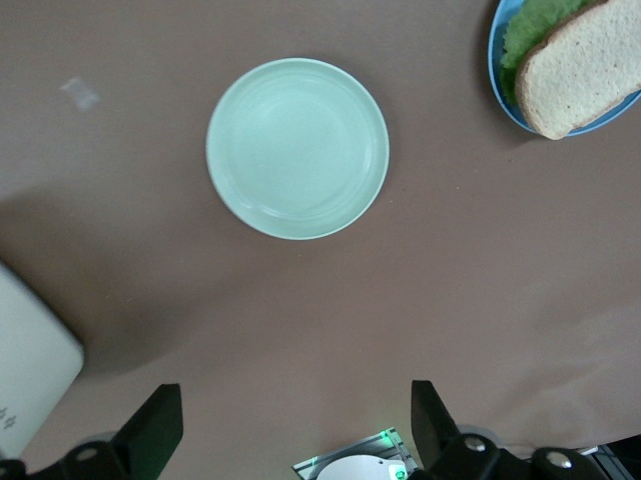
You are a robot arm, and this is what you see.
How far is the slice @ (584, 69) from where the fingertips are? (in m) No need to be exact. 0.43 m
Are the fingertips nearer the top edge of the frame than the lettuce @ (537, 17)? no
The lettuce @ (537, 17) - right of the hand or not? yes
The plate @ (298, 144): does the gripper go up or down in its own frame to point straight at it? up
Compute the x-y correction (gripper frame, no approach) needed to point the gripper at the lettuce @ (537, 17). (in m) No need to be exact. right: 0.22 m; up: 0.27 m
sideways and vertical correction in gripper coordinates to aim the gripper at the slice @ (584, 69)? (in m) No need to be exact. right: 0.27 m; up: 0.22 m
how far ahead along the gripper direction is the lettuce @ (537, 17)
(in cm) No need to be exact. 25 cm
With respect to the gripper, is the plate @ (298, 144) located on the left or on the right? left
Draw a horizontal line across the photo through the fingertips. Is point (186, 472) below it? yes
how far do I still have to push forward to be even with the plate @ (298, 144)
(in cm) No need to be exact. 29 cm
